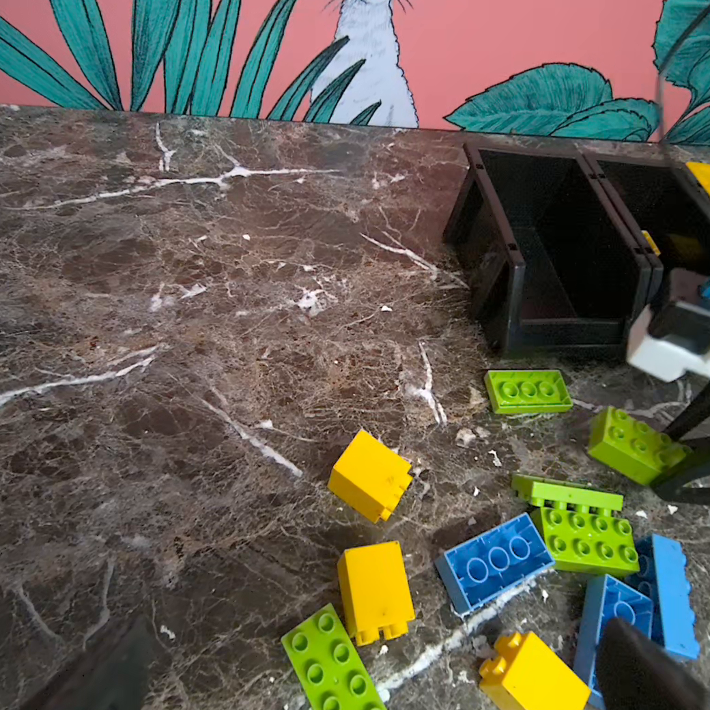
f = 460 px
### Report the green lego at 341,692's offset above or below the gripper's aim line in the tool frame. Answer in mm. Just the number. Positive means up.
-152

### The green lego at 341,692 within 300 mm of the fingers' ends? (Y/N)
Y

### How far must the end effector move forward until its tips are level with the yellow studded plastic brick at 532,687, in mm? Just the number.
82

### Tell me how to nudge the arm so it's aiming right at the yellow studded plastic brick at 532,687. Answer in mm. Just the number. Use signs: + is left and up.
[-87, -149]

